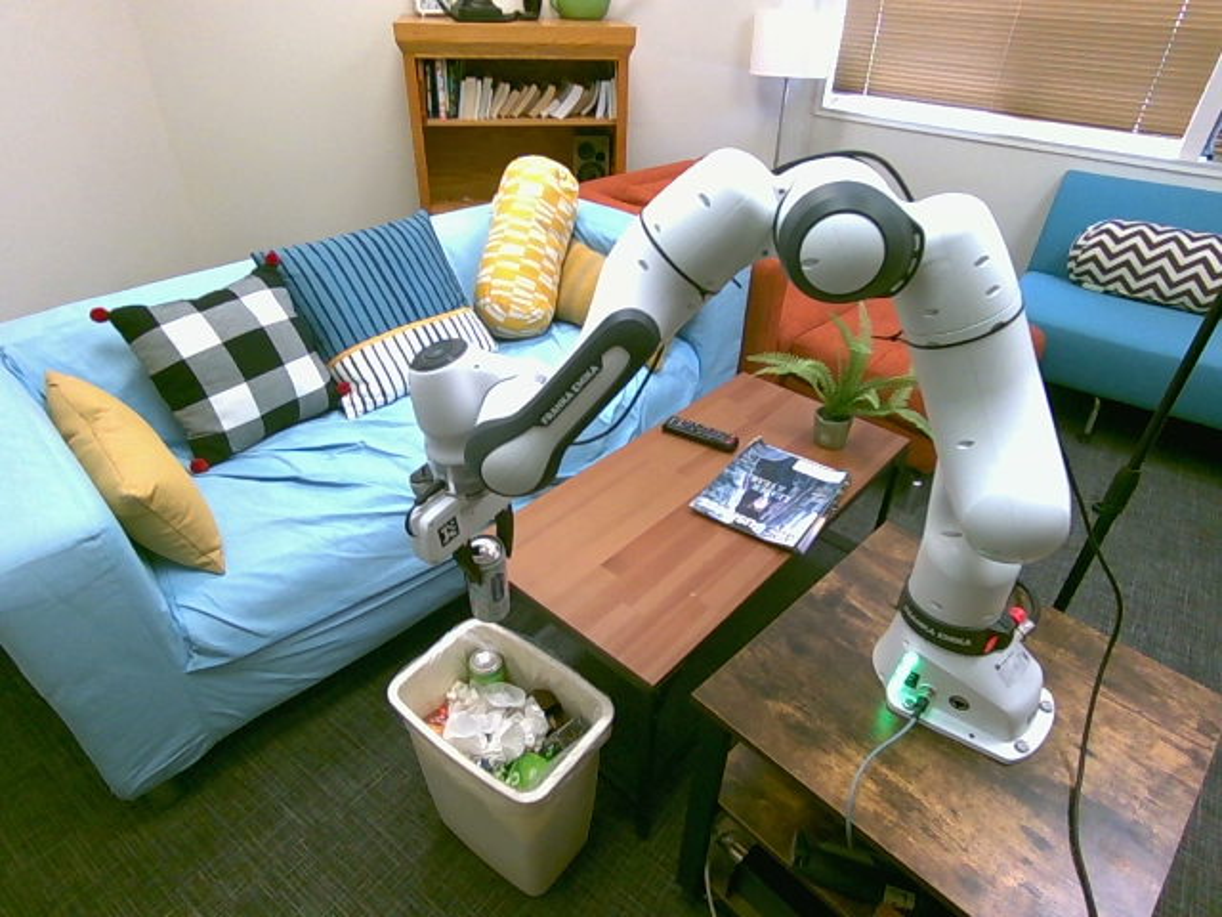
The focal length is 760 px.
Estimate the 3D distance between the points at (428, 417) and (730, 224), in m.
0.39
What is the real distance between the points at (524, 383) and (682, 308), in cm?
20.1
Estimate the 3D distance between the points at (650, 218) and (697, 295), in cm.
8.6
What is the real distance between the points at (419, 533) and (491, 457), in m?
0.19
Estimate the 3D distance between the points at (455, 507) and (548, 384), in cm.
24.8
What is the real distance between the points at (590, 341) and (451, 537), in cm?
34.4
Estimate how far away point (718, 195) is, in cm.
69.3
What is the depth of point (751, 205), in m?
0.69
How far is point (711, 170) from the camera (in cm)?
69.9
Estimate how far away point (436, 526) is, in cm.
91.0
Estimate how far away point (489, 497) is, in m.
0.98
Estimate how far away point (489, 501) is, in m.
0.98
